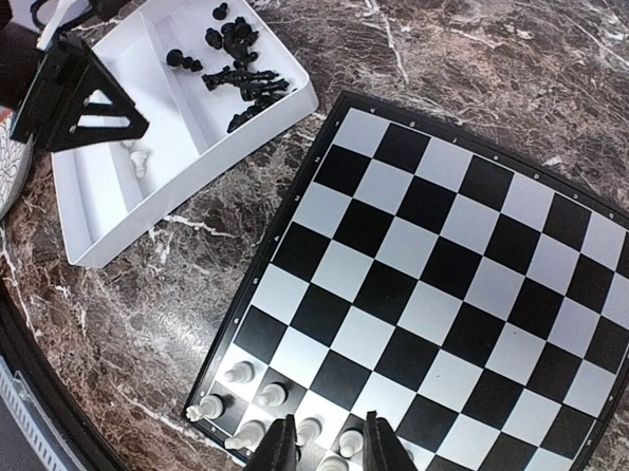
left/right shift for the white pawn at (x=209, y=408): 84 mm to the left
sideways alignment to the board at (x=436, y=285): 67 mm to the right
the white divided tray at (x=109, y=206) from gripper fingertips: 324 mm
the board along-axis distance ahead of gripper: 128 mm
